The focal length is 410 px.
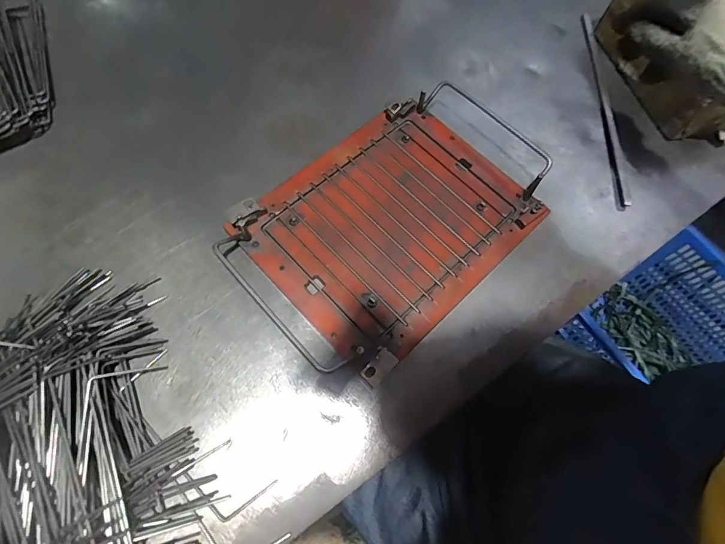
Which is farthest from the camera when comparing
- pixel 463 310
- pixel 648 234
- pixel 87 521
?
pixel 648 234

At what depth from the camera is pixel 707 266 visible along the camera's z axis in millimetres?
1006

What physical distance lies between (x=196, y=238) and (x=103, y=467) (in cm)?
24.0

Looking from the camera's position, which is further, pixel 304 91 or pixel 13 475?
pixel 304 91

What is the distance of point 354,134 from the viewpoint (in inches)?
20.53

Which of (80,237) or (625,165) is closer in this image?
(80,237)

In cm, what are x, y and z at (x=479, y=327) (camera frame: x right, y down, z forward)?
(12.6, 6.0, 44.3)

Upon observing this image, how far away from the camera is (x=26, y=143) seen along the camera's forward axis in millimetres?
522

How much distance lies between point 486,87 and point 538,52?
135mm

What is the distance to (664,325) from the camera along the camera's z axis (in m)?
1.184

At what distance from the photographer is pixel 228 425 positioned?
0.397 meters

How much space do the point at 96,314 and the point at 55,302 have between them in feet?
0.135

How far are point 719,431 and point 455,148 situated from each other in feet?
1.270

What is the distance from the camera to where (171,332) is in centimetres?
42.5

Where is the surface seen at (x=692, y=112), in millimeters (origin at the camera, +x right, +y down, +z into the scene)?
(430, -207, 532)

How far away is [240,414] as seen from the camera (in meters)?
0.403

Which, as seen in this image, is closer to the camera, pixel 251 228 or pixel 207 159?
pixel 251 228

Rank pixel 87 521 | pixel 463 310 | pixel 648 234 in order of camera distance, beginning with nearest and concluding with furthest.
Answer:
pixel 87 521 < pixel 463 310 < pixel 648 234

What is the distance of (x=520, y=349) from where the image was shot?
17.52 inches

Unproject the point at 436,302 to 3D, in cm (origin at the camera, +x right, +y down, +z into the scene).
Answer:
(8.0, 3.3, 44.4)

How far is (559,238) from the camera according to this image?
505mm

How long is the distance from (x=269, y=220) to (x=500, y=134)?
0.310 meters

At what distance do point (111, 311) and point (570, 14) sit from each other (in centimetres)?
79.0
